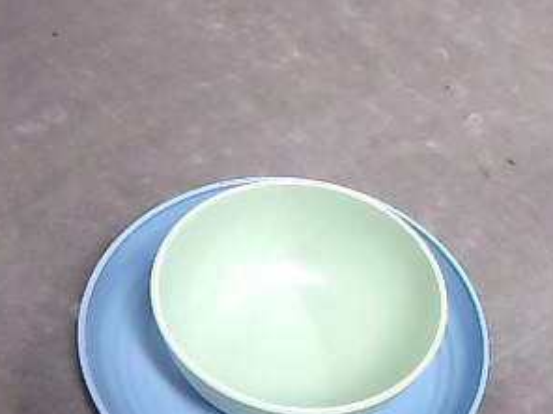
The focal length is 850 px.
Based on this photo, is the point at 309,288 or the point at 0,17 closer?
the point at 309,288

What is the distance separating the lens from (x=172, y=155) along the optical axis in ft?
1.747

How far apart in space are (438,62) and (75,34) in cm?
25.1

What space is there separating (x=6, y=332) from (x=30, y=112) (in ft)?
0.529

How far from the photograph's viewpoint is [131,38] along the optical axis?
1.989ft

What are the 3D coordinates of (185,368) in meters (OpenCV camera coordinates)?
(-0.040, 0.073, 0.387)

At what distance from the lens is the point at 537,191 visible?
0.543 m

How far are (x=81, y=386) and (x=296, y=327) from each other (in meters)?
0.108

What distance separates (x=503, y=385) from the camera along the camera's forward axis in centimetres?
43.6

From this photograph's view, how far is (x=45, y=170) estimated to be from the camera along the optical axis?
0.513 m

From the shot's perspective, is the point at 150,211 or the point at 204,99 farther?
the point at 204,99

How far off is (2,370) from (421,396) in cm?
19.9

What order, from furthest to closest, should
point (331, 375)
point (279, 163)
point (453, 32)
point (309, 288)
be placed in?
1. point (453, 32)
2. point (279, 163)
3. point (309, 288)
4. point (331, 375)

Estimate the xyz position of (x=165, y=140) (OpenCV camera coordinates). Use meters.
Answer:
(-0.067, -0.040, 0.541)

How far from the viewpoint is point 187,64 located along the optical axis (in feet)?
1.947

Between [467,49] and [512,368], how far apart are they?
291 millimetres

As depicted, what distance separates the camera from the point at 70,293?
456 mm

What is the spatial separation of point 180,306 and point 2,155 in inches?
6.29

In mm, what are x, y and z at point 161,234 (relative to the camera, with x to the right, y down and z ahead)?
(-60, 15, 467)

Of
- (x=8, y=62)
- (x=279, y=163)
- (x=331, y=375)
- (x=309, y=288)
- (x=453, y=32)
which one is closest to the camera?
(x=331, y=375)

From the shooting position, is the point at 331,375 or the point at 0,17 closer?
the point at 331,375

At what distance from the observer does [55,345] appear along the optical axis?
0.433 m

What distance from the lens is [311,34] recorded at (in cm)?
63.4
